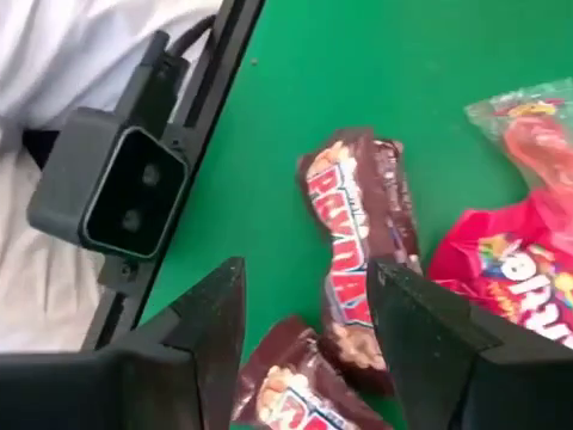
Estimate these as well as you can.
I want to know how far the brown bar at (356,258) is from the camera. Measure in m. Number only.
0.132
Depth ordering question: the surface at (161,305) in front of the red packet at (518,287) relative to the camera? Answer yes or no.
no
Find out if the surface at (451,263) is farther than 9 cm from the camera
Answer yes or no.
yes
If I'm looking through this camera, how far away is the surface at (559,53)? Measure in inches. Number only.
6.3
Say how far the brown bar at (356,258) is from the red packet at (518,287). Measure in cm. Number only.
5.3
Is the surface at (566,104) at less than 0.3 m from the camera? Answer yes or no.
yes
